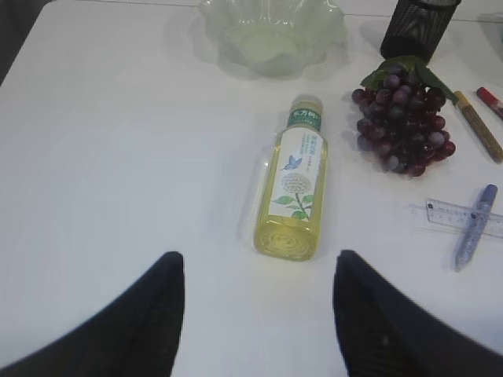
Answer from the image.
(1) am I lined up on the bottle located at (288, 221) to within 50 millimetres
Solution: no
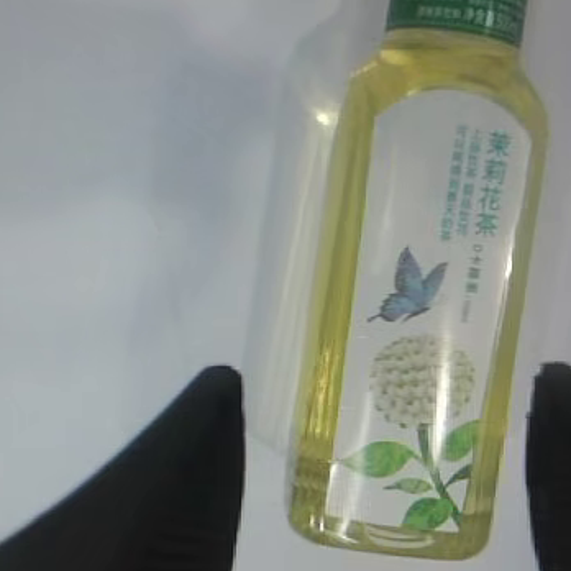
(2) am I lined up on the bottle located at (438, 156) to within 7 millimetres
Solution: no
